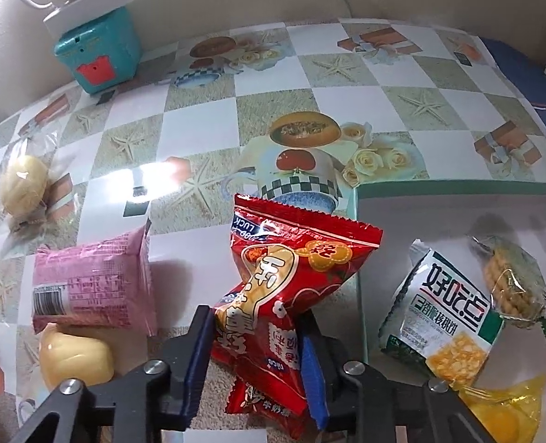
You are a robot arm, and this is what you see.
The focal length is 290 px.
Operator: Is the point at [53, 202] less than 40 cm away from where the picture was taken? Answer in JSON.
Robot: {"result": true}
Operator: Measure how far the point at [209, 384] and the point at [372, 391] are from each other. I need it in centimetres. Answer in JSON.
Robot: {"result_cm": 10.4}
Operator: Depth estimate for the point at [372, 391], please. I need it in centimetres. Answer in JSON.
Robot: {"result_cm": 6.4}
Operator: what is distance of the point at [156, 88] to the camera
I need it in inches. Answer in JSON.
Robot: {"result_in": 10.1}
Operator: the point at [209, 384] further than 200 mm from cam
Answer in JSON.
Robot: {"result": false}
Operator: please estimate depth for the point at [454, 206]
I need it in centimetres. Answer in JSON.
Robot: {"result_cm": 16.4}
